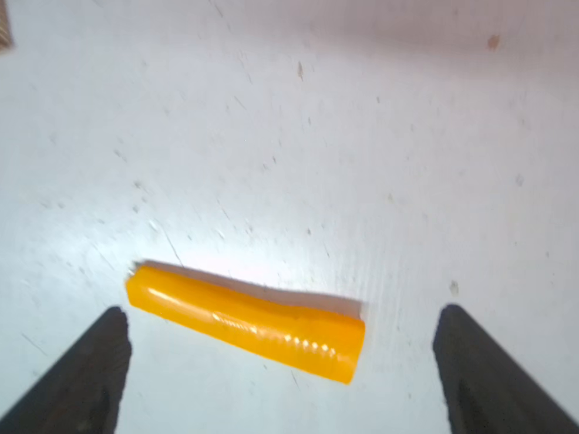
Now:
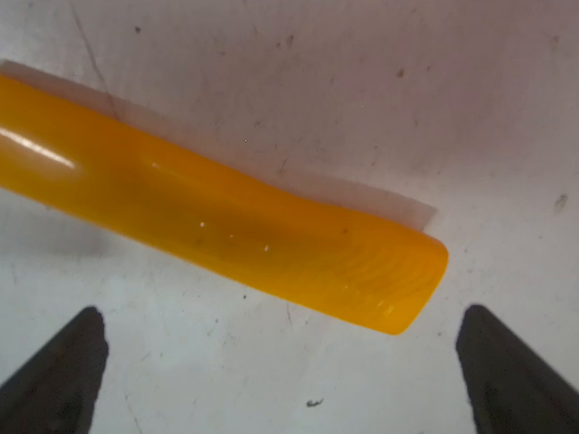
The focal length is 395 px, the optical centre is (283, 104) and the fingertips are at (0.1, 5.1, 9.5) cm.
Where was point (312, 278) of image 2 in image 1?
[285, 346]
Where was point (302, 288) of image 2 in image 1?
[282, 351]
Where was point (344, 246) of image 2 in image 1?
[296, 325]
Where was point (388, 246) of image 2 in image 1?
[323, 323]
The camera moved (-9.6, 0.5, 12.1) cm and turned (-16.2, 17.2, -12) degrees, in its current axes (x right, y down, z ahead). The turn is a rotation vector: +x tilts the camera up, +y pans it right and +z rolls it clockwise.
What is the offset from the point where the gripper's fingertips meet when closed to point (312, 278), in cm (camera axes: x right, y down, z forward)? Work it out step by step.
Same point in image 1: (285, 346)
Lens distortion: small
Without the rotation = (285, 346) rotated by (16.2, -17.2, 12) degrees = (133, 205)
Shift in x = 133 − 312 = -179 px
Pixels from centre = 133 − 283 = -150 px
Depth = (focal length × move right − pixels from centre × move ahead) ÷ shift = (395 × (-9.6) − (-150) × 12.1) ÷ (-179) = (-3792 − (-1815)) ÷ (-179) = -1977 ÷ (-179) = 11.0 cm
Right of the camera ≈ 0.8 cm
Down from the camera ≈ 4.5 cm
Offset = (right, down, depth) − fingertips = (0.8, 4.5, 11.0) − (0.1, 5.1, 9.5) = (0.7, -0.6, 1.5) cm
Between the fingers? no
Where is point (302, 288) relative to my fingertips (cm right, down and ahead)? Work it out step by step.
Same point in image 1: (282, 351)
Lens distortion: small
Without the rotation = (282, 351) rotated by (16.2, -17.2, 12) degrees = (129, 209)
Shift in x = 129 − 302 = -173 px
Pixels from centre = 129 − 283 = -154 px
Depth = (focal length × move right − pixels from centre × move ahead) ÷ shift = (395 × (-9.6) − (-154) × 12.1) ÷ (-173) = (-3792 − (-1863.4)) ÷ (-173) = -1928.6 ÷ (-173) = 11.1 cm
Right of the camera ≈ 0.5 cm
Down from the camera ≈ 4.8 cm
Offset = (right, down, depth) − fingertips = (0.5, 4.8, 11.1) − (0.1, 5.1, 9.5) = (0.4, -0.3, 1.6) cm
Between the fingers? no
